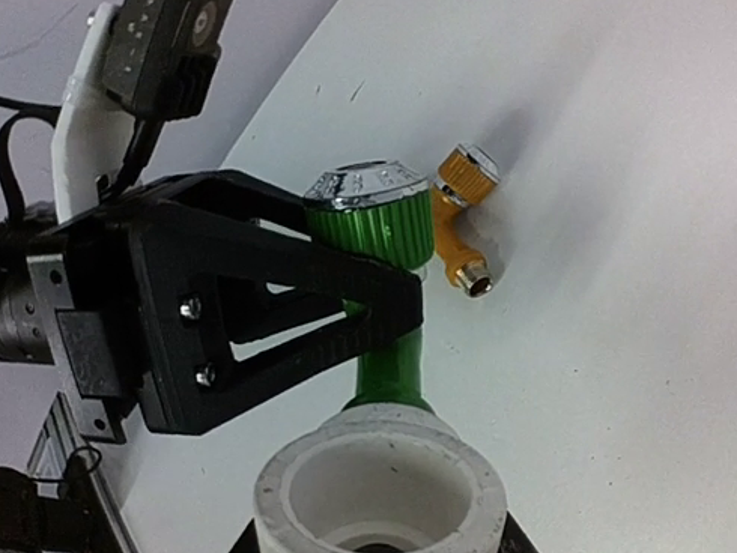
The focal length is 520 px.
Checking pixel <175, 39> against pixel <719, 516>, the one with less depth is pixel <175, 39>.
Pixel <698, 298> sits 10 inches from the camera.
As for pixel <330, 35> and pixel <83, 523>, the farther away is pixel <330, 35>.
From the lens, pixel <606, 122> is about 13 inches away.
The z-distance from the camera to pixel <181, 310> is 5 inches.
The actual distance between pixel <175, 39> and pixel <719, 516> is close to 12 inches.
